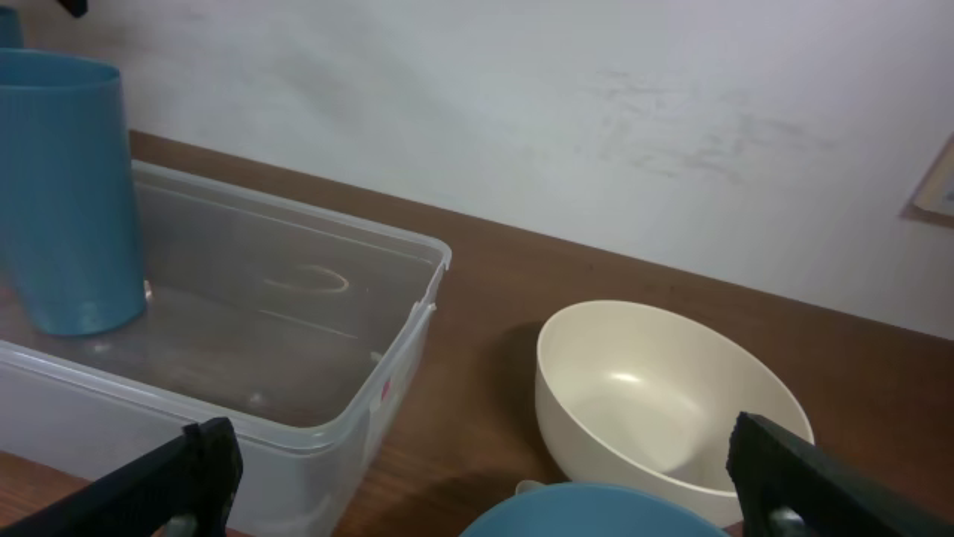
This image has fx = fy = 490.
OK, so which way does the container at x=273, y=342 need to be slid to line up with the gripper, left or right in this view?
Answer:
Right
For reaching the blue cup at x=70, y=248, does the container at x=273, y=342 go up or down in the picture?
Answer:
Up
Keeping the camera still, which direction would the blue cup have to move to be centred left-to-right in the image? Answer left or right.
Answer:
Right
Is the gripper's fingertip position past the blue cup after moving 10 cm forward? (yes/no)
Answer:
No
